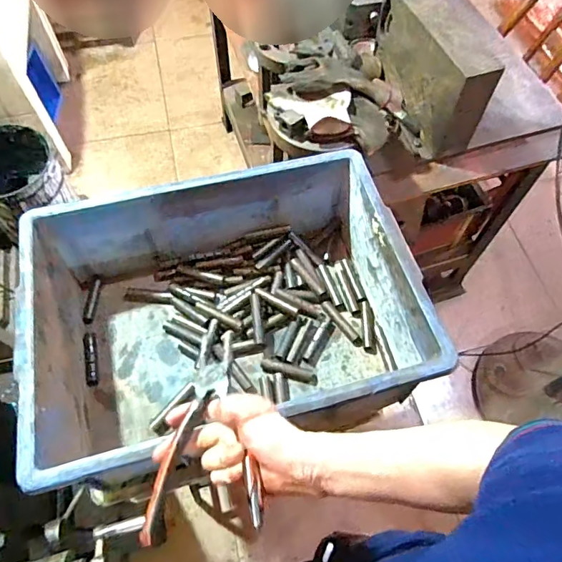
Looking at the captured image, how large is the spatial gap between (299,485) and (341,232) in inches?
19.22

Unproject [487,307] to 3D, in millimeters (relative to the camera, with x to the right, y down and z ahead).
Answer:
(730, 92, 1600)

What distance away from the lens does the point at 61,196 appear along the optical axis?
1.54 meters

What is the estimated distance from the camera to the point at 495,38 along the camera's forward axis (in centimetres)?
107.7

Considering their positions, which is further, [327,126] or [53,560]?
[327,126]

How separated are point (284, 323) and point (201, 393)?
27.7 cm

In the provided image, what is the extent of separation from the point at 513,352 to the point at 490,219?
0.44 m

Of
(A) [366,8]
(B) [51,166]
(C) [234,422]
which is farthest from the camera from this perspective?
(B) [51,166]

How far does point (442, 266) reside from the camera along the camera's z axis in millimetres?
1575

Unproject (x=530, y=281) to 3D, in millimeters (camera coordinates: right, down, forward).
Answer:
(883, 1, 1594)

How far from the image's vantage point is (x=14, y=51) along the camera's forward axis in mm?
1521

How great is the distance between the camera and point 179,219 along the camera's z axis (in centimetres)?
71.0

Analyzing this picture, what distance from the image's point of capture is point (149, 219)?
2.272ft

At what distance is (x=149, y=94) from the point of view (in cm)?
212.4

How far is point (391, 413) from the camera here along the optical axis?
145.7 centimetres

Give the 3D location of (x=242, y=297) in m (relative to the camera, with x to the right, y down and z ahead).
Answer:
(-0.058, 0.025, 0.726)

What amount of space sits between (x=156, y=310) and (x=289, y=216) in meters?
0.26

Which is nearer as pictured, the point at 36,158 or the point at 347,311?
the point at 347,311

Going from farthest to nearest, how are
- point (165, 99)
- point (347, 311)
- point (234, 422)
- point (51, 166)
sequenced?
1. point (165, 99)
2. point (51, 166)
3. point (347, 311)
4. point (234, 422)

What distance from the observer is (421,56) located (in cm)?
87.8

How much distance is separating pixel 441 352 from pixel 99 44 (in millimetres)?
2348

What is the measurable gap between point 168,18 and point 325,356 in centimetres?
230.4

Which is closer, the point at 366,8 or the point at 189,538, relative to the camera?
the point at 366,8
